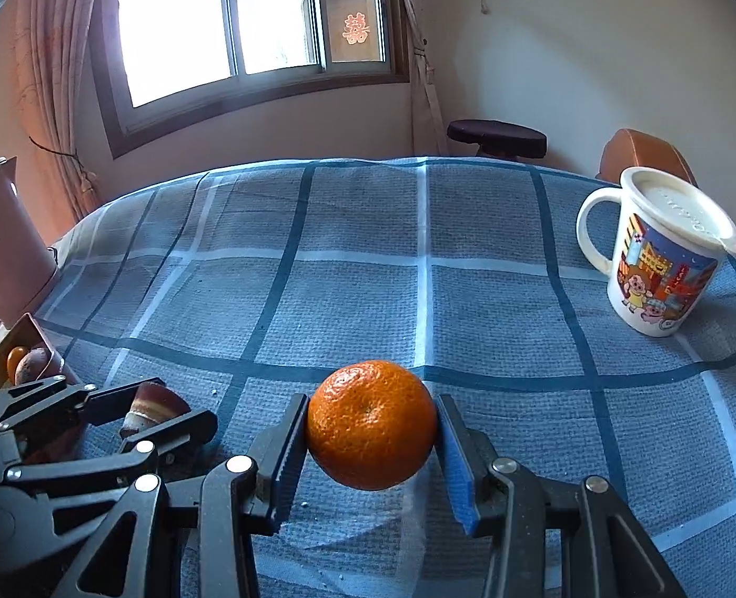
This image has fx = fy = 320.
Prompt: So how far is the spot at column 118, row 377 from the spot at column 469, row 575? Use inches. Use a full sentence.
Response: Going straight from the spot at column 118, row 377 to the spot at column 469, row 575 covers 9.0 inches.

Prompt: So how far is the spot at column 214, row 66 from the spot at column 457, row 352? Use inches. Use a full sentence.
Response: Going straight from the spot at column 214, row 66 to the spot at column 457, row 352 covers 58.3 inches.

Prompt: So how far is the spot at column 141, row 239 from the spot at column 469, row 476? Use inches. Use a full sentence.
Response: Going straight from the spot at column 141, row 239 to the spot at column 469, row 476 covers 14.3 inches.

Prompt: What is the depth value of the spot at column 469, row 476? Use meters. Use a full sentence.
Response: The distance between the lens and the spot at column 469, row 476 is 0.067 meters.

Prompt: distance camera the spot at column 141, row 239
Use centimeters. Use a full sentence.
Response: The camera is separated from the spot at column 141, row 239 by 28.3 centimeters.

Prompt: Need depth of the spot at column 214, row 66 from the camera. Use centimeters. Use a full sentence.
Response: The spot at column 214, row 66 is at a depth of 98.5 centimeters.

